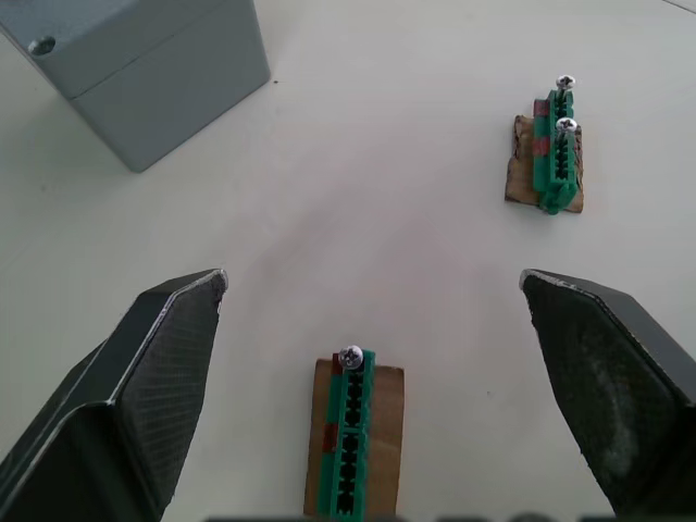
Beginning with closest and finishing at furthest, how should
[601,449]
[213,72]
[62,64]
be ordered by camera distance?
1. [601,449]
2. [62,64]
3. [213,72]

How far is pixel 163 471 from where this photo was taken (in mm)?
67

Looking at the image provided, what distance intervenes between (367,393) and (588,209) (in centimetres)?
10.4

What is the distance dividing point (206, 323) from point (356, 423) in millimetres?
56

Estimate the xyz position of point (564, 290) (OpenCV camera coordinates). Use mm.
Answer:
(42, 6, 83)

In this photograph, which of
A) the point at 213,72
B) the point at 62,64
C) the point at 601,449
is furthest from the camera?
the point at 213,72

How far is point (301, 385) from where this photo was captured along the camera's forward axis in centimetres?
13.5

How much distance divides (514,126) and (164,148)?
0.145m

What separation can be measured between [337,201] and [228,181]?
47mm

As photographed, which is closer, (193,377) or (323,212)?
(193,377)

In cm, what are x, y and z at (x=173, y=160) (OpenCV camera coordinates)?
(-7.5, -4.2, 18.2)

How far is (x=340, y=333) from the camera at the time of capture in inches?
5.55

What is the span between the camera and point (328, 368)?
0.438ft

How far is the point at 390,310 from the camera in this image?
14.3 centimetres

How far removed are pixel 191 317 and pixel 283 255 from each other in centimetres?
7.7

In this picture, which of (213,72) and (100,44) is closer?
(100,44)

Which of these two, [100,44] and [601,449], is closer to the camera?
[601,449]

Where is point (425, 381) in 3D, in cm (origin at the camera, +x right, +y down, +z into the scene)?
(2.4, 3.8, 13.1)

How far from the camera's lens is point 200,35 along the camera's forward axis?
0.501 feet

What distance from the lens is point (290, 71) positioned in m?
0.198

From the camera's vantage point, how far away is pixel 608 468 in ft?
0.226

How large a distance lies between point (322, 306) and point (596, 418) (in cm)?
9.0

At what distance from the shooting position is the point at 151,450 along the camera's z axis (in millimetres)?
64
